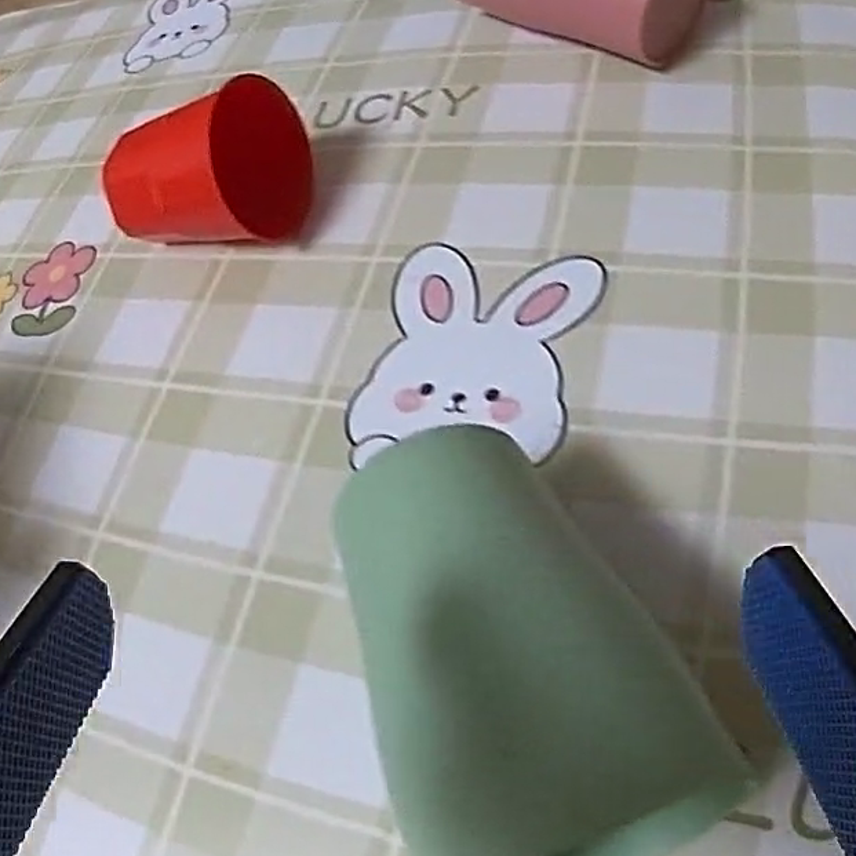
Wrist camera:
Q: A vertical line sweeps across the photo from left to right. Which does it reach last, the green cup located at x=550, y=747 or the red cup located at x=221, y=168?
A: The green cup
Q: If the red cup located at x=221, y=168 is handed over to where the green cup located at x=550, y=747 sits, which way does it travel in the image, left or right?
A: Right
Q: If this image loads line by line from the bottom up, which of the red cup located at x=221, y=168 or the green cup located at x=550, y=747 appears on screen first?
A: The green cup
